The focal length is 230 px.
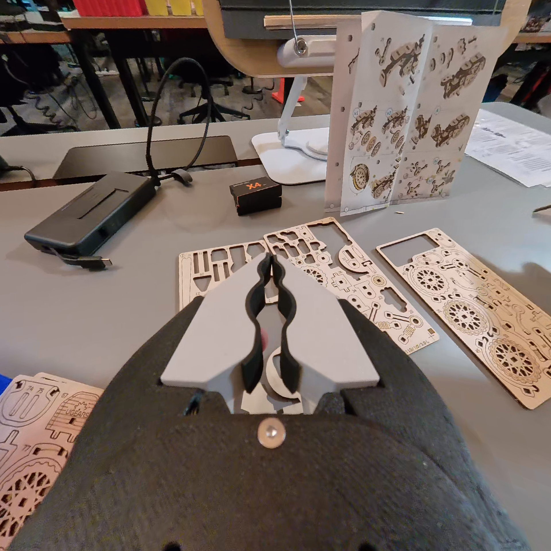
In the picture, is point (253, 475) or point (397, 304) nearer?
point (253, 475)

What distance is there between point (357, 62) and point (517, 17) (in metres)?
0.216

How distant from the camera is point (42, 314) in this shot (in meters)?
0.193

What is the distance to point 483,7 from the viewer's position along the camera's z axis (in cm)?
22.9

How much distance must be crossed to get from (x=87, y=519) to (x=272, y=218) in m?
0.264

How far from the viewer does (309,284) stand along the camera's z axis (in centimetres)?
10.3

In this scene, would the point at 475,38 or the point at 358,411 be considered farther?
the point at 475,38

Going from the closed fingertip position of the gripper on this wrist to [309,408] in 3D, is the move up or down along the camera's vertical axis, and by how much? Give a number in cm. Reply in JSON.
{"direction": "down", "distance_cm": 9.5}

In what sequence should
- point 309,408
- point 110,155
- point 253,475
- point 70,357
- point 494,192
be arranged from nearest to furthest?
point 253,475
point 309,408
point 70,357
point 494,192
point 110,155

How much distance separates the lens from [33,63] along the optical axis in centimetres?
105.9

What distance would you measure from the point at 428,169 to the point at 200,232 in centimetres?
28.6

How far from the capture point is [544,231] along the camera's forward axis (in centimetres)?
27.3

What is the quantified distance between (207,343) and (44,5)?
71.88 inches

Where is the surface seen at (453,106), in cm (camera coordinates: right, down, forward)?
(19.4, -18.4, 25.2)

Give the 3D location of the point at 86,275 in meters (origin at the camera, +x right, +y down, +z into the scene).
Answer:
(-0.179, 0.000, 0.219)

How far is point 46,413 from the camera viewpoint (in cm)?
14.5

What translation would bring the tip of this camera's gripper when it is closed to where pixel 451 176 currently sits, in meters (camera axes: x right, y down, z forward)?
(0.225, -0.111, 0.142)

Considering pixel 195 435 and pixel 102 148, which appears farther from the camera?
pixel 102 148

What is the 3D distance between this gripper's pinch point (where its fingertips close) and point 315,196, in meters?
0.187

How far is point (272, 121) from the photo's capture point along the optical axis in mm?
458

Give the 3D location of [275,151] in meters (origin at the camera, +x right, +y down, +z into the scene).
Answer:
(0.001, -0.202, 0.375)

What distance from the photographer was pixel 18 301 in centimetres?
20.0

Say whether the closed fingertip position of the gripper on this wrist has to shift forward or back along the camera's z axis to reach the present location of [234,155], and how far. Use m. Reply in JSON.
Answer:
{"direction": "forward", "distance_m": 0.219}

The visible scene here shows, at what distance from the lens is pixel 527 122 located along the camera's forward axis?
19.03 inches

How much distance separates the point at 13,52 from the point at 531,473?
187.4 centimetres

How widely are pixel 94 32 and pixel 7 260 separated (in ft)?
5.372

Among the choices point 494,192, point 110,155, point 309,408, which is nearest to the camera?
point 309,408
